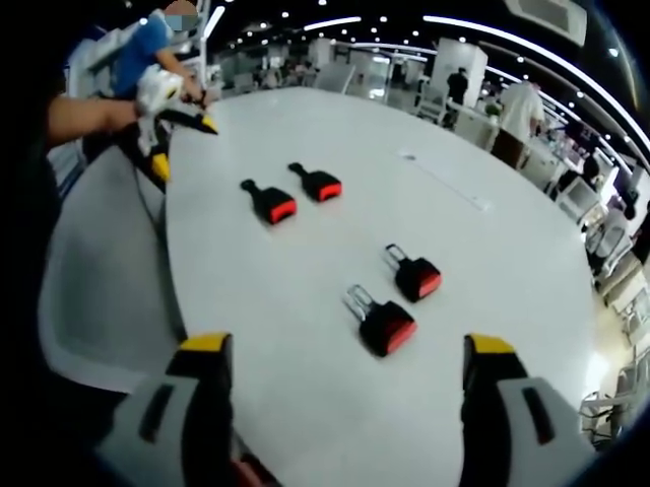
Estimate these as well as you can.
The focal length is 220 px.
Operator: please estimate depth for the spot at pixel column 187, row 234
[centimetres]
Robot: 30.0 centimetres
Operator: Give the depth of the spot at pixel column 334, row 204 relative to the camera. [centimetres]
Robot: 37.6 centimetres
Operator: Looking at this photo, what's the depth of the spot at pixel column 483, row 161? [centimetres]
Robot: 69.9 centimetres
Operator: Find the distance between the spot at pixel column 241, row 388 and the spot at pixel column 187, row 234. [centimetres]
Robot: 25.9 centimetres
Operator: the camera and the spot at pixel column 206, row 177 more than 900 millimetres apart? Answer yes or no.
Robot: no
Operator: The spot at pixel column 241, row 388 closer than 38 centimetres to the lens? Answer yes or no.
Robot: yes
